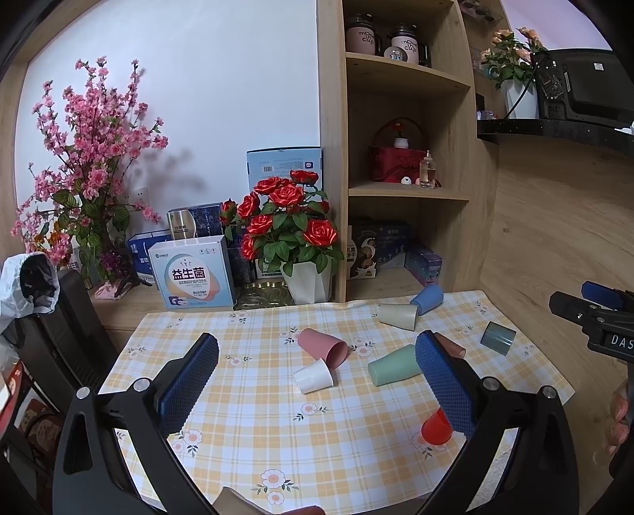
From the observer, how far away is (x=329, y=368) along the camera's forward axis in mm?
514

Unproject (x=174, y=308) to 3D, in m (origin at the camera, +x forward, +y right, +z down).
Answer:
(0.780, -0.517, 0.166)

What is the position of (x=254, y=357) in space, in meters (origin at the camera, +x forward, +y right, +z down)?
(0.554, -0.149, 0.230)

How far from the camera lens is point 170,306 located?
773mm

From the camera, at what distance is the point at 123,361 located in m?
0.479

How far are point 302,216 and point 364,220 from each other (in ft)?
1.404

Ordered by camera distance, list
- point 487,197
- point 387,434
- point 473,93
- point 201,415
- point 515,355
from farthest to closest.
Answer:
point 487,197 → point 473,93 → point 515,355 → point 201,415 → point 387,434

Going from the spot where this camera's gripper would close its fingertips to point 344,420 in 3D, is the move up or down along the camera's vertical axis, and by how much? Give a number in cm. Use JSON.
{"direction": "down", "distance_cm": 26.3}

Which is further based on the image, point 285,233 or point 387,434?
point 285,233

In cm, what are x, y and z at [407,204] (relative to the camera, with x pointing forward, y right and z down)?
(99.4, 40.5, -25.8)

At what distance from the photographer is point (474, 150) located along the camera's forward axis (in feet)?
1.913

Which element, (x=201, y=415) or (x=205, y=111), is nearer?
(x=201, y=415)

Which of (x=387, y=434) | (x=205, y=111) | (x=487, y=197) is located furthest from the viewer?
(x=205, y=111)

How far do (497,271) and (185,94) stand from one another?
137.5cm

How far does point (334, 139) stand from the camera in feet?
2.021

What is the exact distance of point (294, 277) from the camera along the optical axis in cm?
70.4

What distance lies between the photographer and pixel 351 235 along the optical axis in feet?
2.872

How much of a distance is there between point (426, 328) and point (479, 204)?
1.446 feet

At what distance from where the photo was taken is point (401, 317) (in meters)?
0.613

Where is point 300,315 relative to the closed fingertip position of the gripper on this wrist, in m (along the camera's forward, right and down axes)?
(0.577, -0.043, 0.121)

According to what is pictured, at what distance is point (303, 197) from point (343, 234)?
0.164 metres

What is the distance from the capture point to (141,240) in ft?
2.811

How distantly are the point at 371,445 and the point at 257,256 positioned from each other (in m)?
0.532

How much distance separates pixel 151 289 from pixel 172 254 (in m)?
0.358

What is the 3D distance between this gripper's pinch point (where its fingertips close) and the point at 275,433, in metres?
0.372

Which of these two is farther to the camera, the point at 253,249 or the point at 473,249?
the point at 473,249

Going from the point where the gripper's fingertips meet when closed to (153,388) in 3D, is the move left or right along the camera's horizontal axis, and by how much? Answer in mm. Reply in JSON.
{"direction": "left", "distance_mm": 56}
